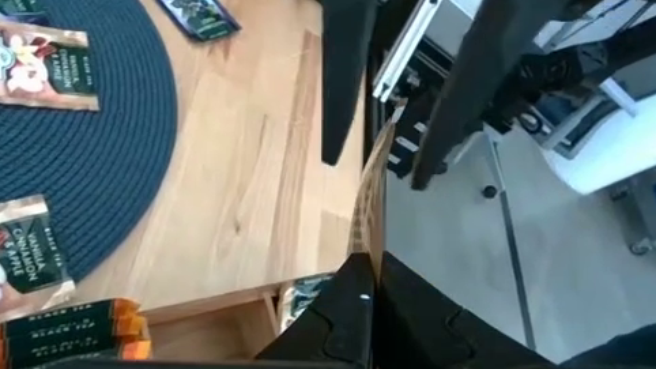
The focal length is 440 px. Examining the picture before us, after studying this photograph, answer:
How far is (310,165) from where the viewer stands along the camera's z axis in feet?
1.381

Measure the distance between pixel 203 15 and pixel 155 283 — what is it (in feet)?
0.871

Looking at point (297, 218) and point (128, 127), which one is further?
point (297, 218)

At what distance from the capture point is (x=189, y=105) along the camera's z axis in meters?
0.365

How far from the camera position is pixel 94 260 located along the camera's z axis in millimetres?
264

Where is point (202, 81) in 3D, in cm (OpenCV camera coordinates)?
(-11.1, -9.0, 38.5)

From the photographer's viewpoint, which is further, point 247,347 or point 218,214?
point 218,214

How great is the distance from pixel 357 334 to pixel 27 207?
26.1cm

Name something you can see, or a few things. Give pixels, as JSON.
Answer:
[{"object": "thin tea sachet", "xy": [368, 204]}]

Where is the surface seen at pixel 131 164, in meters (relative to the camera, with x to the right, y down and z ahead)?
(-0.140, -0.014, 0.308)

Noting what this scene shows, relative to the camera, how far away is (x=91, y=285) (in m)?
0.257

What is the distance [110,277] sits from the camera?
0.871 ft

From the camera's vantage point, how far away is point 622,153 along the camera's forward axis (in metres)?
2.425

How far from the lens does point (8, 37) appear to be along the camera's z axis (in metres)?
0.291

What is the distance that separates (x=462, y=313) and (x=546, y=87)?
2.249ft

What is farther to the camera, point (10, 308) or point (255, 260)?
point (255, 260)

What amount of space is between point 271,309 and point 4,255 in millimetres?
153

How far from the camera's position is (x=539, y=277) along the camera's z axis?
214.1cm
